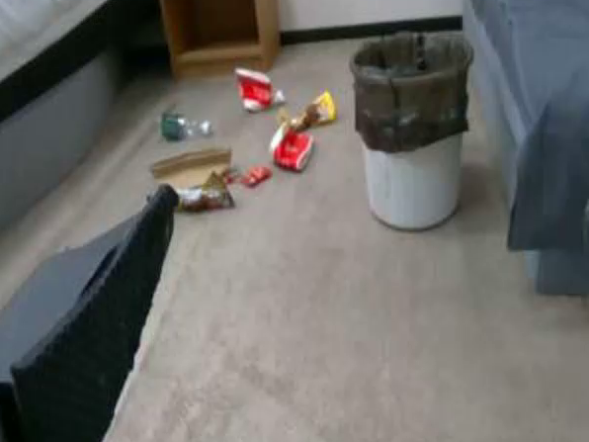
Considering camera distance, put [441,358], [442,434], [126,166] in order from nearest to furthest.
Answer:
1. [442,434]
2. [441,358]
3. [126,166]

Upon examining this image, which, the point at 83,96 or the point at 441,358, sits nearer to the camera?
the point at 441,358

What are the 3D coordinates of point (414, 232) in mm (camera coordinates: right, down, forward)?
(258, 19, 1009)

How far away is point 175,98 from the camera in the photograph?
6.120 feet

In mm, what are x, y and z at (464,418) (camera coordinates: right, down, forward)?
(240, 209, 655)

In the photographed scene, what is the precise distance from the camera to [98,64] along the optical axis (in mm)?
1770

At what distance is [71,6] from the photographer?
4.760 feet

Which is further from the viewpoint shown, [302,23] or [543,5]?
[302,23]

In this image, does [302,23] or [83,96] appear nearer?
[83,96]

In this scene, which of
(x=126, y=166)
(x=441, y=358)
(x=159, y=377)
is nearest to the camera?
(x=441, y=358)

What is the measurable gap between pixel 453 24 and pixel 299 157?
3.769ft

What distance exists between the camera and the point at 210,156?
1312 mm

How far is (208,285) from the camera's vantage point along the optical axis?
98.7 centimetres

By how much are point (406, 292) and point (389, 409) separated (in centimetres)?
22.3

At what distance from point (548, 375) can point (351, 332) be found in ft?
1.032

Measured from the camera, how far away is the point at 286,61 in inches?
80.18

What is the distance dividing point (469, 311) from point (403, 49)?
496 millimetres

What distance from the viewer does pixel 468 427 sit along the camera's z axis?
64.3 cm

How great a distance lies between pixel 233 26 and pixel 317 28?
37.2 centimetres

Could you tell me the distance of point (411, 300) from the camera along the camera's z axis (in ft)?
2.815

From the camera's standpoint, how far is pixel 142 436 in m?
0.740

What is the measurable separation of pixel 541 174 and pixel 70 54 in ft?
4.516

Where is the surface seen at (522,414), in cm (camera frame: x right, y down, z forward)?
(31.7, 20.3, 63.9)
